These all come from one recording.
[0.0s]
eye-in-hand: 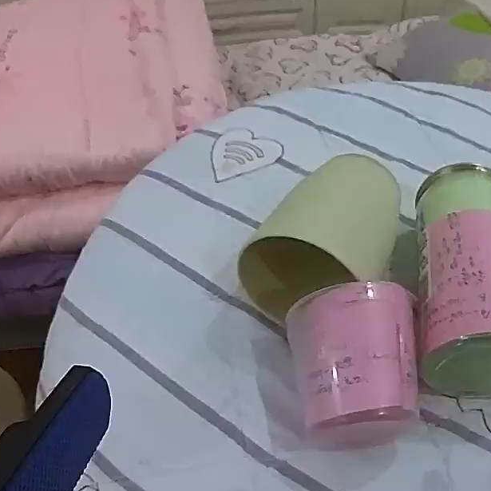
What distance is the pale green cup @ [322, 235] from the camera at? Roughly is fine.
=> 250 mm.
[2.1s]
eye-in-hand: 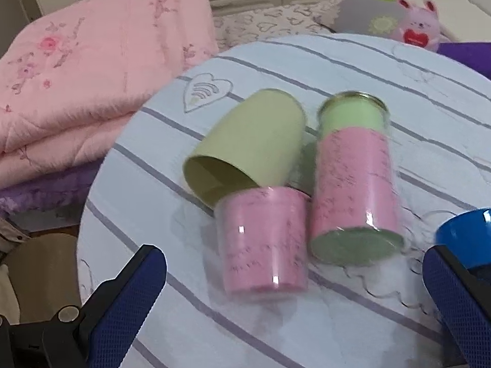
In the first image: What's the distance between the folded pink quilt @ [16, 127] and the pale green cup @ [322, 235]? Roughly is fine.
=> 723 mm.
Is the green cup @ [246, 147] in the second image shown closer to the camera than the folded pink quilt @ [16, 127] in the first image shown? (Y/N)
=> Y.
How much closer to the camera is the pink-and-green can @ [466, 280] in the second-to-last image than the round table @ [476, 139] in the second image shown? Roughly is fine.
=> 69 mm.
